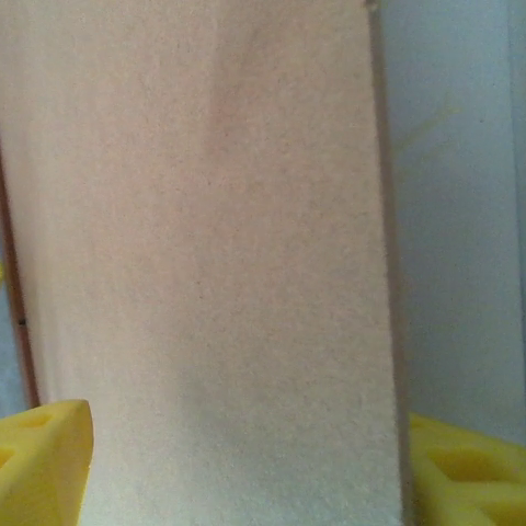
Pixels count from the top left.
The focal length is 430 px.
the matt tan board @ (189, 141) alignment move from the tool axis: left 0.006 metres, up 0.055 metres
forward distance from the fingertips along the tool axis to the matt tan board: 0.025 metres
